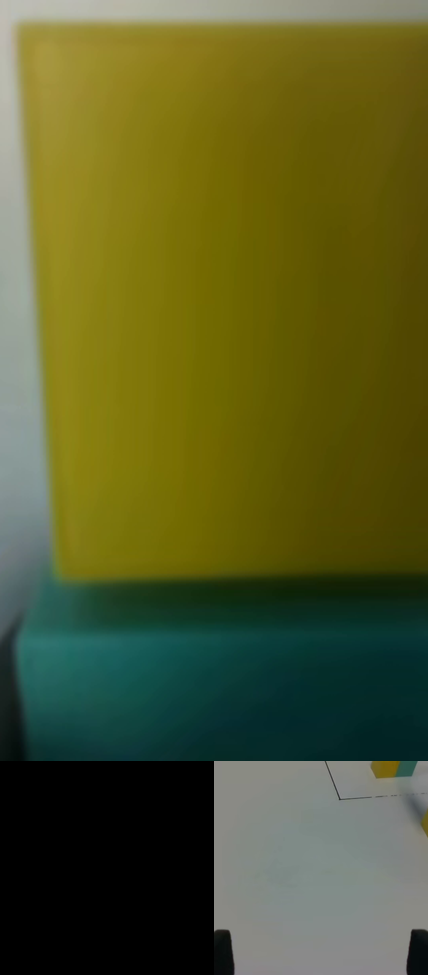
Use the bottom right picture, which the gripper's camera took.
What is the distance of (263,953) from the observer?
34.0 cm

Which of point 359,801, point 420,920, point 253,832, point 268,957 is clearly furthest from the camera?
point 359,801

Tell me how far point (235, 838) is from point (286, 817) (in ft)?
0.296

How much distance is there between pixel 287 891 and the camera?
15.50 inches

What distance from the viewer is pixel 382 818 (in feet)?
1.623

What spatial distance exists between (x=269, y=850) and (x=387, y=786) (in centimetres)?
26.7

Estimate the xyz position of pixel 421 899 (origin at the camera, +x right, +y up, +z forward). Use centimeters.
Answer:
(13.8, -4.3, 40.3)

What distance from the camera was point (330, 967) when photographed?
0.337 meters

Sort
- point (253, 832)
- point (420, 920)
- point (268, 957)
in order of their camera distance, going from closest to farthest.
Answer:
1. point (268, 957)
2. point (420, 920)
3. point (253, 832)

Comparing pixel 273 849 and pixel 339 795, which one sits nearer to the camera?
pixel 273 849

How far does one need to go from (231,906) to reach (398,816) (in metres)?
0.314

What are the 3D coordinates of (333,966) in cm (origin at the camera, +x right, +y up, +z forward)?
(1.5, -11.5, 33.8)

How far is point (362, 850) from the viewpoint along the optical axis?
1.470 ft

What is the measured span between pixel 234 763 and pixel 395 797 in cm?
31.2

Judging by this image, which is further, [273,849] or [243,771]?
[243,771]

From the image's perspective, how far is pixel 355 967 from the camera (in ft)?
1.115

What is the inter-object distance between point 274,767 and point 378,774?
0.200 m

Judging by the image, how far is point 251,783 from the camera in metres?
0.522

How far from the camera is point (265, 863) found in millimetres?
419

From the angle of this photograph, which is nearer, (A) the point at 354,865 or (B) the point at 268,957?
(B) the point at 268,957

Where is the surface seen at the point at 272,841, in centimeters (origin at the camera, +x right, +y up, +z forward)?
(-7.5, 4.1, 44.5)

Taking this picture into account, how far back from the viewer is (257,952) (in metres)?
0.340

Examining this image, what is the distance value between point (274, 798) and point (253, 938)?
0.261m
